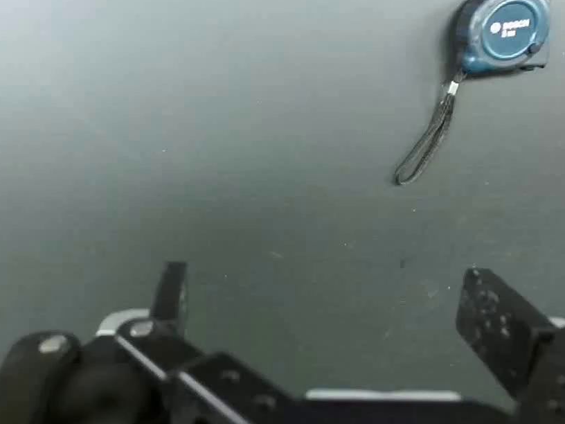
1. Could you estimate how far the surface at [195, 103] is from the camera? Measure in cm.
42.6 centimeters
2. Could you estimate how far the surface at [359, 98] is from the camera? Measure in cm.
43.7 centimeters
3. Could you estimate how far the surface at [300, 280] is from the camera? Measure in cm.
49.2 centimeters
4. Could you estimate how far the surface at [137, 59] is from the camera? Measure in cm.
41.1 centimeters
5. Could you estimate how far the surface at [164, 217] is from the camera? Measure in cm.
45.8 centimeters
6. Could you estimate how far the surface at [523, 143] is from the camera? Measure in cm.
46.1 centimeters
